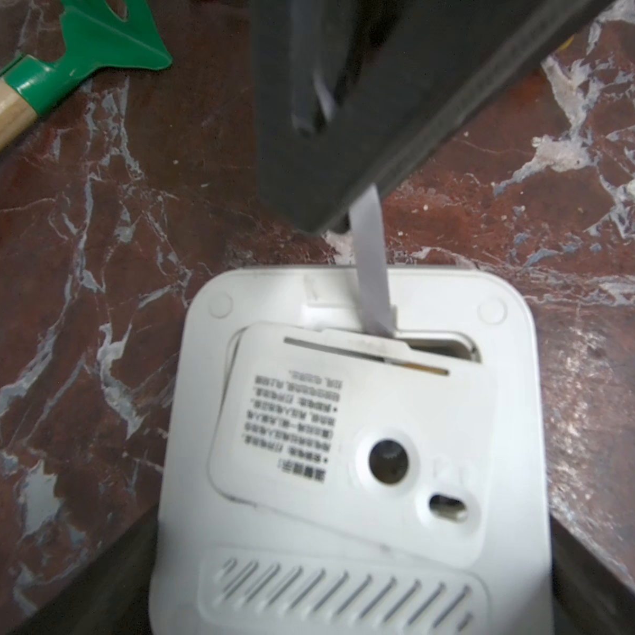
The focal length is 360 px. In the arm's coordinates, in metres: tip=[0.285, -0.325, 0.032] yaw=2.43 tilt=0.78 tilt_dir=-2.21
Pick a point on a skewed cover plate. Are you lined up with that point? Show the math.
Skewed cover plate: pixel (413, 417)
Going straight down, the gripper lands at: (344, 517)
Error right in the image ≈ 0.017 m
Error up in the image ≈ 0.024 m
Image right, in the arm's axes = (cos(yaw), sin(yaw)) = (cos(2.43), sin(2.43)) = (-0.757, 0.653)
Image up, in the arm's axes = (-sin(yaw), cos(yaw)) = (-0.653, -0.757)
Move = error right * image right + error up * image up = 0.017 * (-0.757, 0.653) + 0.024 * (-0.653, -0.757) = (-0.029, -0.007) m
Target = tip + move = (0.285, -0.325) + (-0.029, -0.007) = (0.256, -0.332) m
Length of the move = sqrt((-0.029)^2 + (-0.007)^2) = 0.030 m
Lined up (within 0.02 m)? 0.030 >= 0.02, so no
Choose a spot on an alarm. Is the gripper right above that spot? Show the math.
Alarm: pixel (354, 439)
Going straight down, the gripper lands at: (344, 517)
Error right in the image ≈ 0.004 m
Error up in the image ≈ 0.020 m
Image right, in the arm's axes = (cos(yaw), sin(yaw)) = (cos(2.43), sin(2.43)) = (-0.757, 0.653)
Image up, in the arm's axes = (-sin(yaw), cos(yaw)) = (-0.653, -0.757)
Move = error right * image right + error up * image up = 0.004 * (-0.757, 0.653) + 0.020 * (-0.653, -0.757) = (-0.016, -0.013) m
Target = tip + move = (0.285, -0.325) + (-0.016, -0.013) = (0.269, -0.338) m
Length of the move = sqrt((-0.016)^2 + (-0.013)^2) = 0.021 m
Lined up (within 0.02 m)? 0.021 >= 0.02, so no
